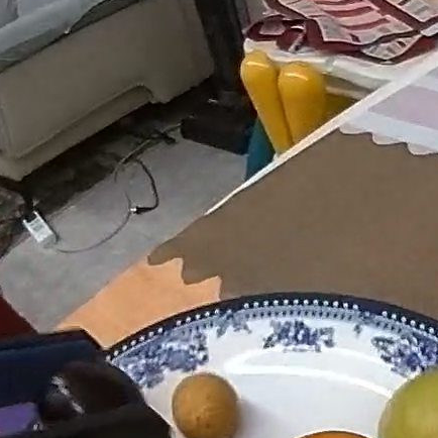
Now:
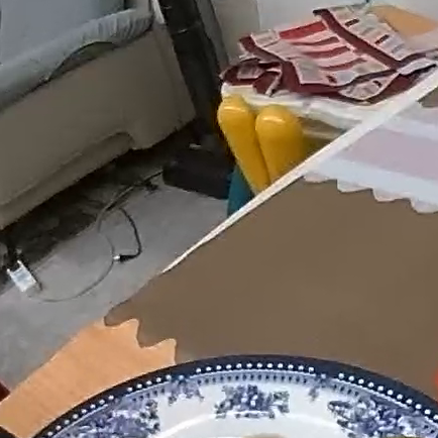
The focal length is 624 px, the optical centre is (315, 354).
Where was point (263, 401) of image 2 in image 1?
[310, 335]
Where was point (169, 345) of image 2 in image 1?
[214, 283]
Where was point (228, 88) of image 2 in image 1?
[251, 44]
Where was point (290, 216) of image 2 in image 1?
[327, 165]
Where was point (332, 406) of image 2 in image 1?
[376, 341]
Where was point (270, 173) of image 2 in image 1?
[292, 128]
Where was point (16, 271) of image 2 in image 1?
[32, 222]
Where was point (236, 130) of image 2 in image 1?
[259, 86]
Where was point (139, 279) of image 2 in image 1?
[156, 231]
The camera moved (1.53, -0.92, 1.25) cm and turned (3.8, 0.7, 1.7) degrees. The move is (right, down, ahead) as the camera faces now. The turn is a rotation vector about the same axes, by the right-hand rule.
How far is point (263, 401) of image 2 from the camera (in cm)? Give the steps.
Match in image 1: (310, 335)
Lens distortion: small
Corrected for the turn = (310, 335) rotated by (-3.8, -0.7, -1.7) degrees = (302, 377)
Disparity in x = 302 − 263 = 39 px
Pixels from centre = 302 − 315 = -13 px
Depth = (focal length × move right − pixels from centre × move ahead) / disparity = (624 × 1.53 − (-13) × 1.25) / 39 = (954.72 − (-16.25)) / 39 = 970.97 / 39 = 24.9 cm
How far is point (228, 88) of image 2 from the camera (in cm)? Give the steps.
Match in image 1: (251, 44)
Lens distortion: too large to triangulate
Depth ≈ 125.0 cm
